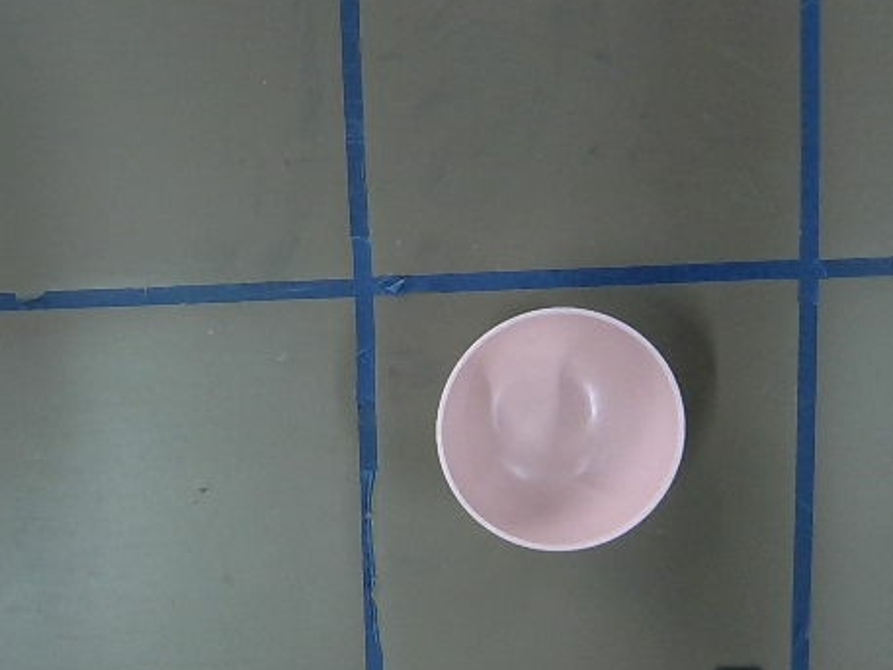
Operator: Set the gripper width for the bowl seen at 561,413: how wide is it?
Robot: 11.9 cm
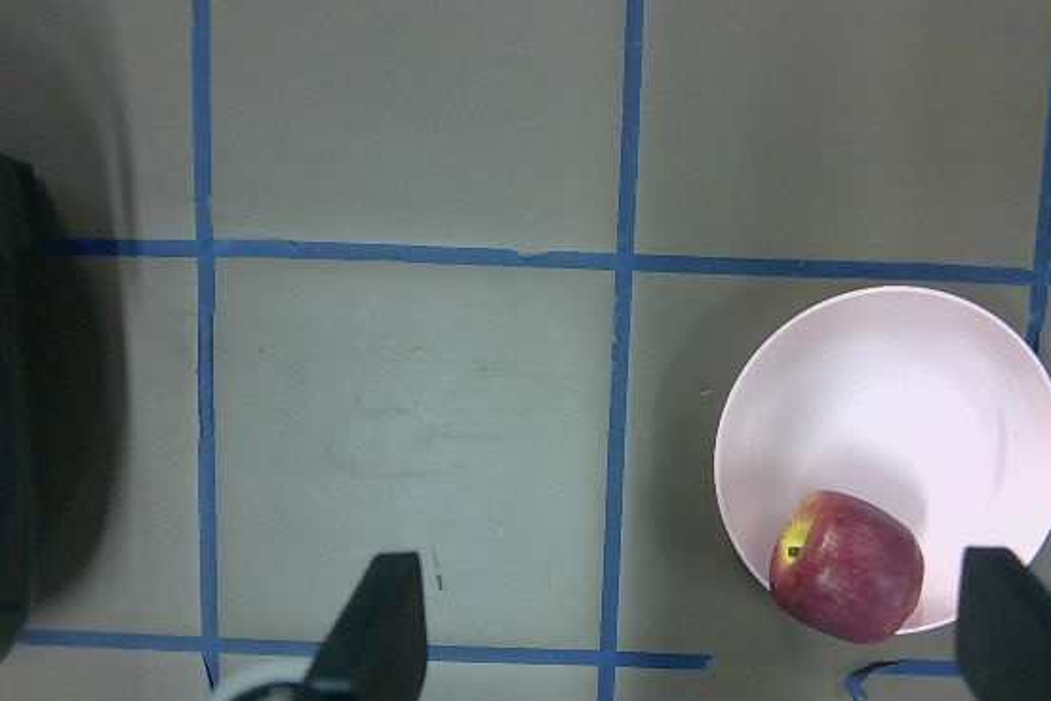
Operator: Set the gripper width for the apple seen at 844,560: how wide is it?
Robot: 7.6 cm
